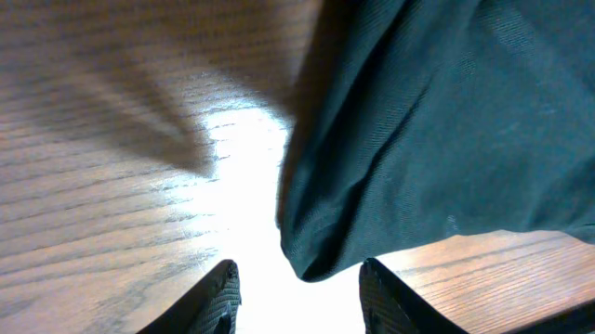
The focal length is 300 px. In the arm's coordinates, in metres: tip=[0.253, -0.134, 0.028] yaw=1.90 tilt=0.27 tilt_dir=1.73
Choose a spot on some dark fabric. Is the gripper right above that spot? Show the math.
Dark fabric: at (449, 153)
Spot straight below the gripper: (273, 203)
Offset right in the image ≈ 0.081 m
Offset up in the image ≈ 0.017 m
Image right, in the arm's axes = (cos(yaw), sin(yaw)) = (cos(1.90), sin(1.90)) = (-0.323, 0.946)
Image up, in the arm's axes = (-sin(yaw), cos(yaw)) = (-0.946, -0.323)
Move = offset right × image right + offset up × image up = 0.081 × (-0.323, 0.946) + 0.017 × (-0.946, -0.323) = (-0.042, 0.071) m
Goal = tip + move = (0.253, -0.134) + (-0.042, 0.071) = (0.211, -0.063) m
Length of the move = √((-0.042)² + 0.071²) = 0.082 m
Lined up (within 0.02 m)? 0.082 ≥ 0.02, so no
